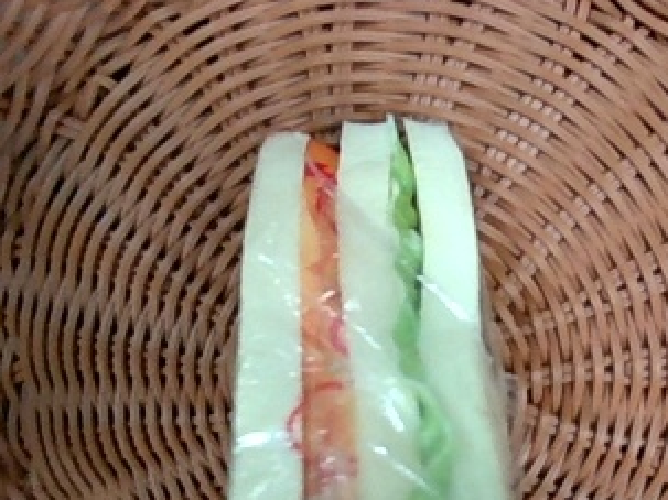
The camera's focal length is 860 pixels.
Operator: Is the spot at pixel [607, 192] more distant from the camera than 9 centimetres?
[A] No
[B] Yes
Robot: B
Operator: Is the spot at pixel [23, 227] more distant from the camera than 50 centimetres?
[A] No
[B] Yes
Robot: A
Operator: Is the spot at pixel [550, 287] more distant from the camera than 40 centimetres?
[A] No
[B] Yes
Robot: A
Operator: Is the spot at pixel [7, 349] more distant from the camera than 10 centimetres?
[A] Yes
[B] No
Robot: A
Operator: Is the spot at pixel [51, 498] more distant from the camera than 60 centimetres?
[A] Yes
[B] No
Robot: B
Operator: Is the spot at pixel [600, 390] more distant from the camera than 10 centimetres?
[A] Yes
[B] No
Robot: A
